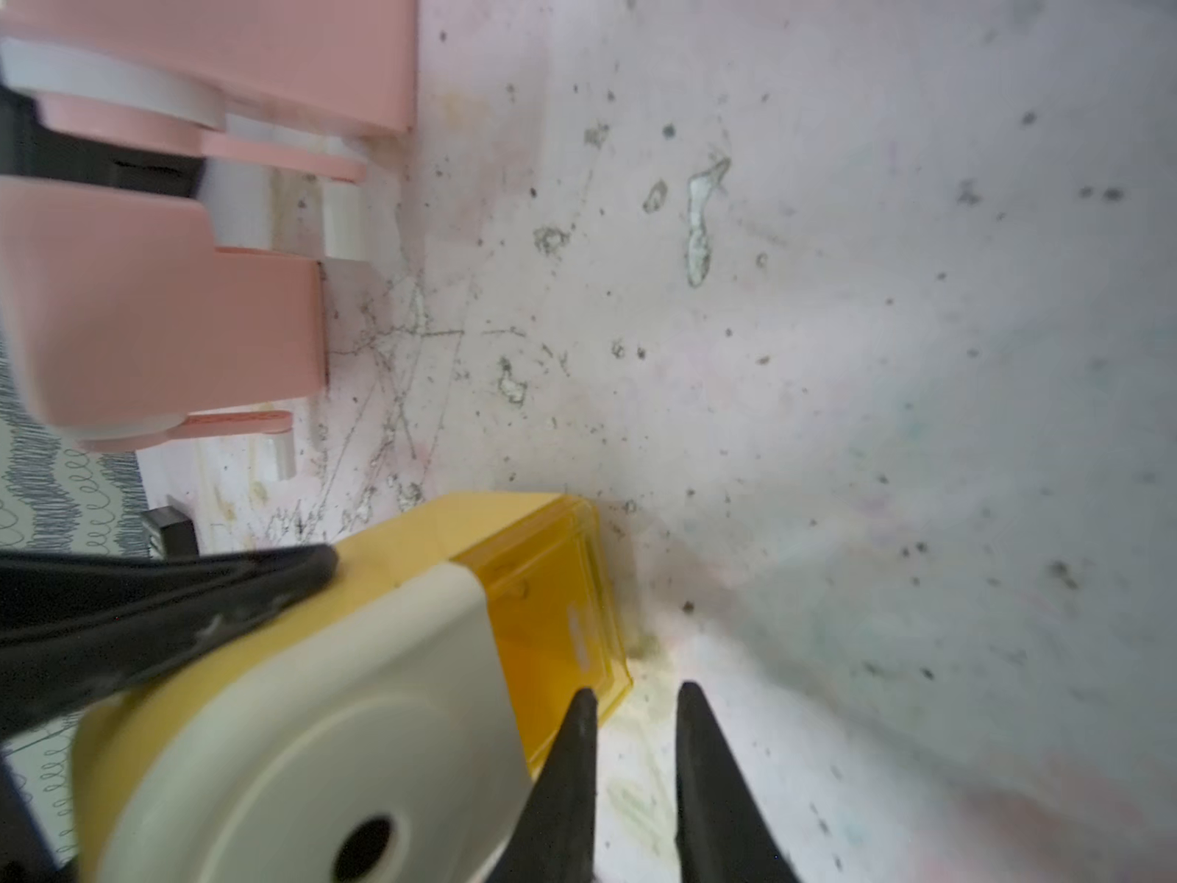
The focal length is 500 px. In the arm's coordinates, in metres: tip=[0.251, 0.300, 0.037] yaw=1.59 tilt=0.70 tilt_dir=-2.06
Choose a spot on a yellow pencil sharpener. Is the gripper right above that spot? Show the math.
Yellow pencil sharpener: at (340, 752)
Where the gripper would land: (695, 654)
Gap right in the image ≈ -0.015 m
Gap up in the image ≈ 0.015 m, after correcting for the viewing angle (in raw pixels, the point is below the landing spot)
Image right, in the arm's axes = (cos(yaw), sin(yaw)) = (cos(1.59), sin(1.59)) = (-0.019, 1.000)
Image up, in the arm's axes = (-sin(yaw), cos(yaw)) = (-1.000, -0.019)
Move = gap right · image right + gap up · image up = -0.015 · (-0.019, 1.000) + 0.015 · (-1.000, -0.019) = (-0.015, -0.015) m
New position = tip + move = (0.251, 0.300) + (-0.015, -0.015) = (0.236, 0.285) m
Distance to move = √((-0.015)² + (-0.015)²) = 0.021 m
Lined up (within 0.02 m)? 0.021 ≥ 0.02, so no
